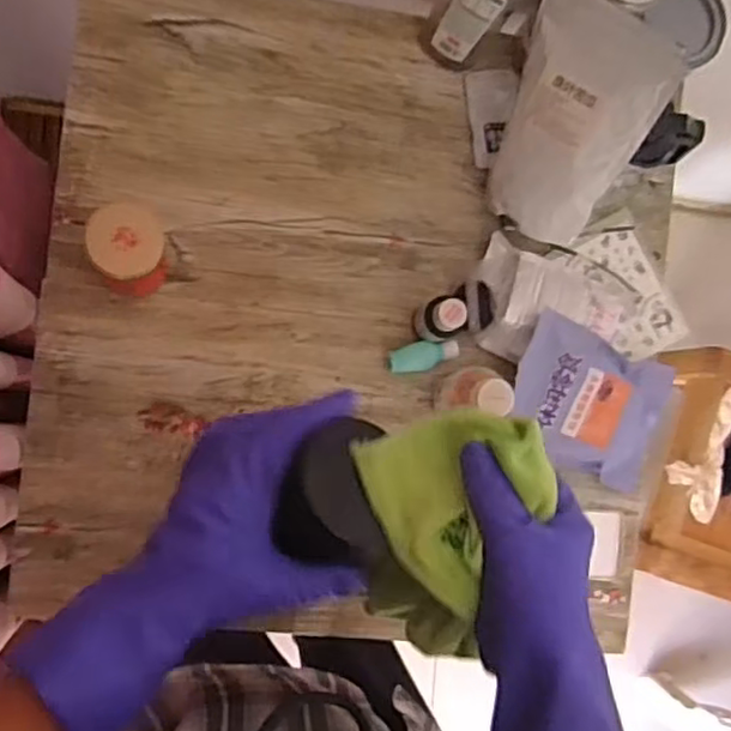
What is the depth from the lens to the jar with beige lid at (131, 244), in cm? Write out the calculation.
Edges: (126, 203), (126, 293)
Real size across the line of sight ≈ 8.9 cm
Size in the image = 293 - 203 = 90 px
Focal length ≈ 760 px
Depth = focal length · real size / size in the image = 760 · 8.9 / 90 = 75.2 cm
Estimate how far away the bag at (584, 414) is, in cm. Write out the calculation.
Edges: (516, 369), (661, 431)
Real size across the line of sight ≈ 17.9 cm
Size in the image = √((661 - 516)² + (431 - 369)²) = 158 px
Depth = focal length · real size / size in the image = 760 · 17.9 / 158 = 86.1 cm
